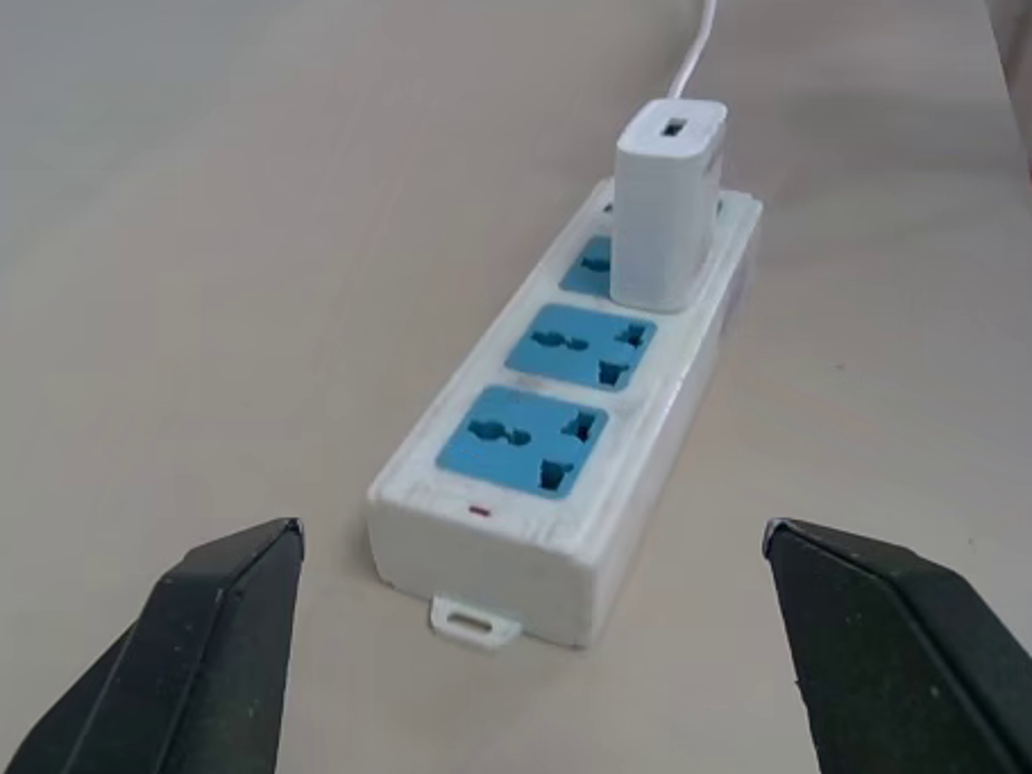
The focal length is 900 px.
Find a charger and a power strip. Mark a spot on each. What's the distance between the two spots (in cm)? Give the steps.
Charger: pixel (670, 146), depth ≈ 22.1 cm
Power strip: pixel (509, 509), depth ≈ 19.6 cm
Gap in the image plane ≈ 9.8 cm
Depth gap = 22.1 − 19.6 = 2.5 cm
Total distance = √(gap in the image plane² + depth gap²) = √(9.8² + 2.5²) = 10.1 cm
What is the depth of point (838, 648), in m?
0.086
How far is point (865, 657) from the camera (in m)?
0.081
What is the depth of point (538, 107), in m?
0.433
